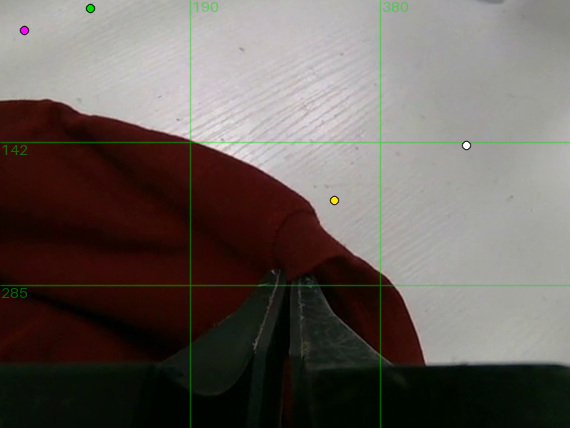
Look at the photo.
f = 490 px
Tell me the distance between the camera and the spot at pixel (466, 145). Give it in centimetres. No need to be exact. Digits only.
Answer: 31
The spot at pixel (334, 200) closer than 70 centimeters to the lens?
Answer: yes
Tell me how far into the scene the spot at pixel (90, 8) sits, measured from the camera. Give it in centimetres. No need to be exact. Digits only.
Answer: 30
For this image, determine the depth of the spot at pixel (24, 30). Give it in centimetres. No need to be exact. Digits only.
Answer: 30
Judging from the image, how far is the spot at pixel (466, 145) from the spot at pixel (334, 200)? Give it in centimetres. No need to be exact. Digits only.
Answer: 10
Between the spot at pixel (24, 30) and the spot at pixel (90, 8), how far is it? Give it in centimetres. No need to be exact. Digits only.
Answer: 4
